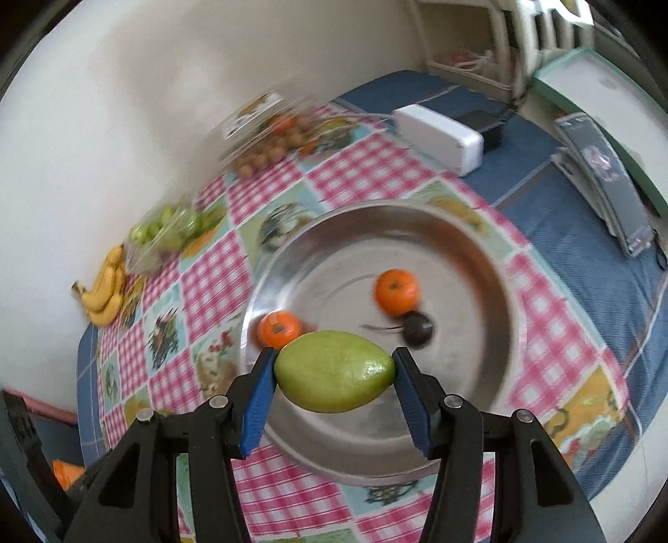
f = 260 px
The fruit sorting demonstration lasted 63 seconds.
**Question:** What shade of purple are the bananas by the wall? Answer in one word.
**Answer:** Yellow

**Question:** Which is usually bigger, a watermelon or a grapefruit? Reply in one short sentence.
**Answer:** A watermelon is usually bigger than a grapefruit.

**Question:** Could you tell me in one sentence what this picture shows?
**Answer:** A black gripper with blue pads holds a green fruit over a round metal bowl with more fruit in it, on a table covered with a pink checked cloth.

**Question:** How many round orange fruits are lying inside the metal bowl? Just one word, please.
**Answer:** Two

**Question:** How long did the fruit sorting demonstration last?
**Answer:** 63 seconds

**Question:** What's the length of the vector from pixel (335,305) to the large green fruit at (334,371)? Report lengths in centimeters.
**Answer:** 13.8 cm

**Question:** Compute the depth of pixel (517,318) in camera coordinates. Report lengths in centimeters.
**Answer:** 13.9 cm

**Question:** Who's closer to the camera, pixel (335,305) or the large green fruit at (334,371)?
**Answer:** the large green fruit at (334,371)

